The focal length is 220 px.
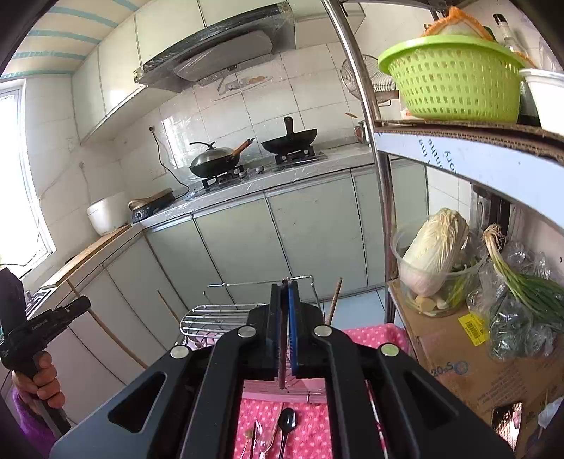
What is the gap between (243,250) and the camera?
3.587 ft

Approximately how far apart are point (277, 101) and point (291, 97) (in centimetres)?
9.3

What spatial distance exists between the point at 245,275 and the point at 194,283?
352 mm

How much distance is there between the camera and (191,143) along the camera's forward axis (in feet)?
4.56

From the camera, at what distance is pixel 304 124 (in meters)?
1.31

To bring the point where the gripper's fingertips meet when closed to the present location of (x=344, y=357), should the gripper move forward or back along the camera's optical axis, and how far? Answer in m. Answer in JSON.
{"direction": "back", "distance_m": 0.066}

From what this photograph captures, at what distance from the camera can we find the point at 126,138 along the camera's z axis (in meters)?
1.39

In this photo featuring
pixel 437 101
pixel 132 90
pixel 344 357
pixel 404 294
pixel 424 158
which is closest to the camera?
pixel 344 357

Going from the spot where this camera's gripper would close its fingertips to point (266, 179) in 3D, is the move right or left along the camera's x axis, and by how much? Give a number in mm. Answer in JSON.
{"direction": "left", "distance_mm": 74}

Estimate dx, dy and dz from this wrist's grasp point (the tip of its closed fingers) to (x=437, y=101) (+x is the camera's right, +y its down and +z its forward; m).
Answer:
(0.152, -0.167, 0.015)

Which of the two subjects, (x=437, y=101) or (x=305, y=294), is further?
(x=305, y=294)

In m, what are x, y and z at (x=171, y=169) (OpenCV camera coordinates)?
(-0.876, -0.497, 1.500)

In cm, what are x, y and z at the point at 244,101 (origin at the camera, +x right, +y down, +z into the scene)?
(-26.5, -89.0, 126.9)

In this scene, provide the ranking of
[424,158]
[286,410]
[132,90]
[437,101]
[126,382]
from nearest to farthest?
[437,101] → [424,158] → [286,410] → [126,382] → [132,90]

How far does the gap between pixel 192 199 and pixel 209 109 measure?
29.92 inches

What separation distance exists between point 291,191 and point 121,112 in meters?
1.31

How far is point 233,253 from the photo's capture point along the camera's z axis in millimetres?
1105

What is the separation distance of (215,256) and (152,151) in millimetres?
1096

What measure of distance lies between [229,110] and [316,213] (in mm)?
970

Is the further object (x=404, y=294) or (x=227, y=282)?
(x=227, y=282)

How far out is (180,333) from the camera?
120.3cm

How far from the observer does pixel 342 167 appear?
2.858 feet

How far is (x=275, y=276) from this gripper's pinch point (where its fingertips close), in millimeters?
1041

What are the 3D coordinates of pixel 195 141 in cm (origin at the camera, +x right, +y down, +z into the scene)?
(-64.2, -66.7, 140.1)

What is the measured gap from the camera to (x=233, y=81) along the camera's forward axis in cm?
120.1

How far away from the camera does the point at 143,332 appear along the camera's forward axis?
2.944 feet

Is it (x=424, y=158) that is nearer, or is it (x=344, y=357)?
(x=344, y=357)
